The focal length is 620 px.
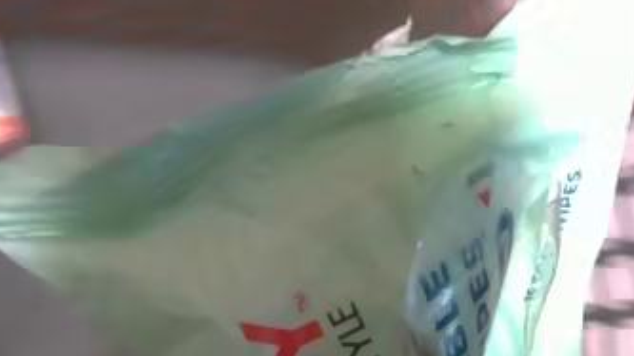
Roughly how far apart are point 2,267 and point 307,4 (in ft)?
0.675

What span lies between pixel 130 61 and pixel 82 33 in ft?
0.117

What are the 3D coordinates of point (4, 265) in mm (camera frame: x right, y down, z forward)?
(-145, 42, 309)

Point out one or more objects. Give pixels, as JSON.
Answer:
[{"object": "pale green packet", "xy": [337, 271]}]

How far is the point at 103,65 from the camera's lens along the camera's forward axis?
35.9 cm

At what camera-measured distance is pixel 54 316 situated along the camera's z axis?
0.314 metres

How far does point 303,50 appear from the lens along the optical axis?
16.46 inches

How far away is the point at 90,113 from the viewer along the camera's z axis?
349mm

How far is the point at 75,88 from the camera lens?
348 millimetres

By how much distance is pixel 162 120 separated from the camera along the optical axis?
0.373m

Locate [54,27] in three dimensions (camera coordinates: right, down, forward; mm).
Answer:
(-127, -73, 327)

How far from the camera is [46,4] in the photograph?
305 millimetres

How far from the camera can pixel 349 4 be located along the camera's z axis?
368mm

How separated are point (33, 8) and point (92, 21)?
0.029m
